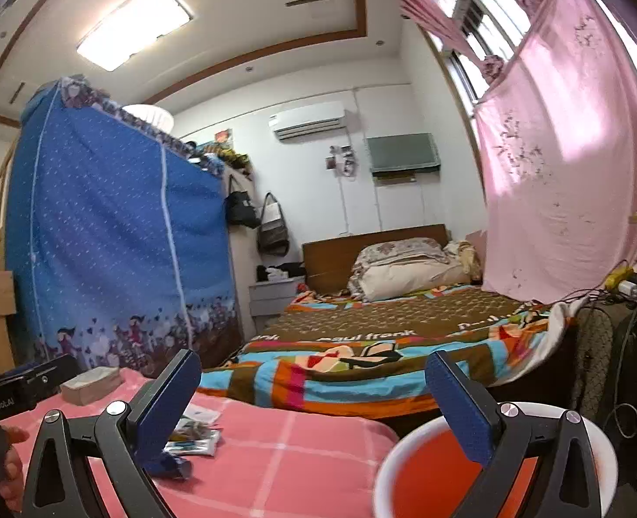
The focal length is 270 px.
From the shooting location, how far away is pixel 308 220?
8.819 ft

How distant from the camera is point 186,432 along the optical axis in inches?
9.01

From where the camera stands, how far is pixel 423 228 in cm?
242.0

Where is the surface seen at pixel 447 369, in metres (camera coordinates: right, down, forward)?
(0.050, 0.041, 0.087)

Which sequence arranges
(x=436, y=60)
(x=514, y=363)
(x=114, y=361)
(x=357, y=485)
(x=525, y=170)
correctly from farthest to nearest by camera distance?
(x=436, y=60), (x=525, y=170), (x=114, y=361), (x=514, y=363), (x=357, y=485)

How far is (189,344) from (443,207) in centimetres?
246.7

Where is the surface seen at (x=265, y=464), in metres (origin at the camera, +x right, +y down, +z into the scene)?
(-0.053, 0.208, 0.210)

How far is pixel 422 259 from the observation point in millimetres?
1944

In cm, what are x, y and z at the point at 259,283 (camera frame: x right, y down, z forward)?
(-50.8, 20.8, 227.0)

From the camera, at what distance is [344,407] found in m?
0.538

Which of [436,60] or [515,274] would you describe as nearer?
[515,274]

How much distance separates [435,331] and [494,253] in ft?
2.961

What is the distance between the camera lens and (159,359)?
3.233ft

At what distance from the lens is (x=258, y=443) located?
0.248m

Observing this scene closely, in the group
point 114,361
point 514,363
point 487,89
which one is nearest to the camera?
point 514,363

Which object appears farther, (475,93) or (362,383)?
(475,93)

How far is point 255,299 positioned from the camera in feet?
7.325

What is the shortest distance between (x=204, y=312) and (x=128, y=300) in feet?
1.883

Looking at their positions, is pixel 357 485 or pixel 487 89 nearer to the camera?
pixel 357 485

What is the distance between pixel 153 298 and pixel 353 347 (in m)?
0.886

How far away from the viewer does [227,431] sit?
0.879 feet

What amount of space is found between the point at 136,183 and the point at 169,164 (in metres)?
0.328

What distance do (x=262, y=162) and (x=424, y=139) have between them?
1.733 meters
